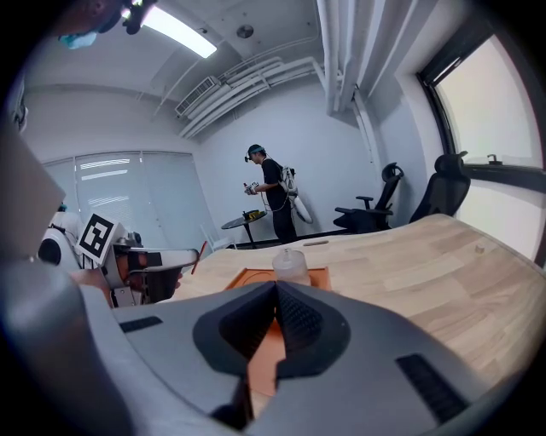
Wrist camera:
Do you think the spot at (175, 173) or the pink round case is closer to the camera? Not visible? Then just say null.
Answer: null
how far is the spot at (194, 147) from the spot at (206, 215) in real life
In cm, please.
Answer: 153 centimetres
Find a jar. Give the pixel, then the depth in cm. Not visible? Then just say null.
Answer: (290, 266), 23 centimetres
